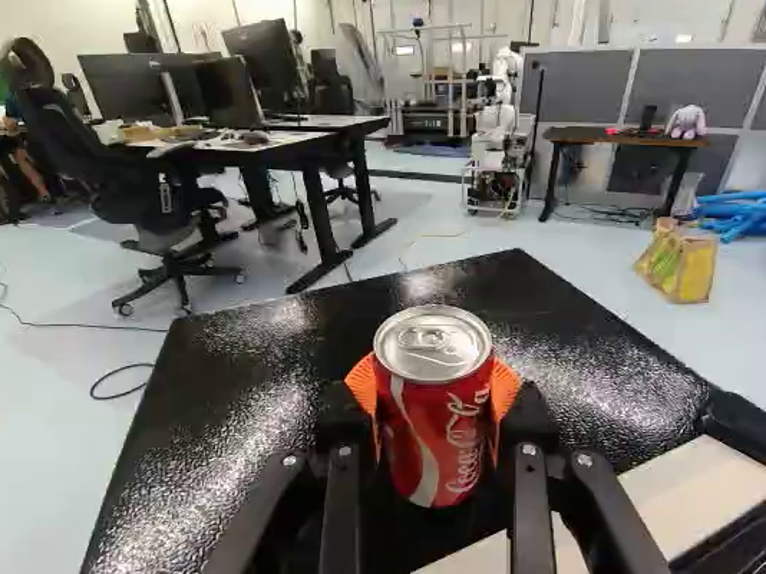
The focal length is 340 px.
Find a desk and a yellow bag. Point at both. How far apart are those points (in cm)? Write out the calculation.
Desk: pixel (307, 154), depth ≈ 152.3 cm
Yellow bag: pixel (680, 264), depth ≈ 177.1 cm
Offset in the image plane ≈ 190.1 cm
Depth offset = 177.1 - 152.3 = 24.8 cm
Straight-line distance = √(offset in the image plane² + depth offset²) = √(190.1² + 24.8²) = 191.7 cm
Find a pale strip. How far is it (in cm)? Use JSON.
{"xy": [702, 494], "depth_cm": 21.7}
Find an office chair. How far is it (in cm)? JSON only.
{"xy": [108, 175], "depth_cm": 144.4}
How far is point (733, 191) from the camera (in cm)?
274.3
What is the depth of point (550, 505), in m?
0.11
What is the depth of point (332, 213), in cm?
308.5
